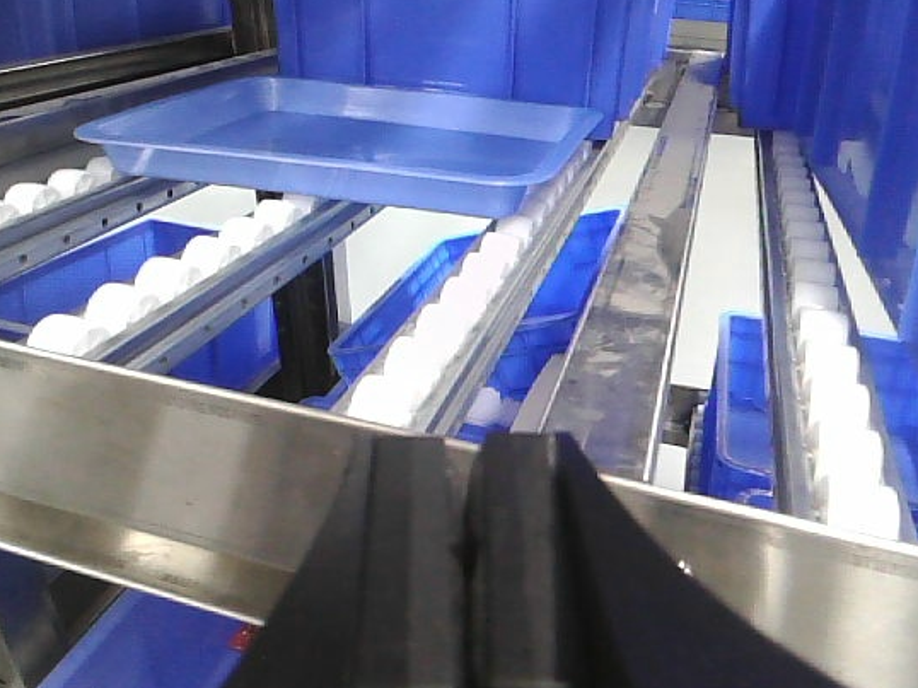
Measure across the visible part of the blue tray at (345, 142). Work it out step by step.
Physical size ≈ 31.5 cm
Endpoints: (106, 117), (563, 165)
Size in the image = √((563 − 106)² + (165 − 117)²) = 460 px
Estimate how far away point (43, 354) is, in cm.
30.9
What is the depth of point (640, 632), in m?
0.071
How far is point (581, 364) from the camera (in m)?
0.328
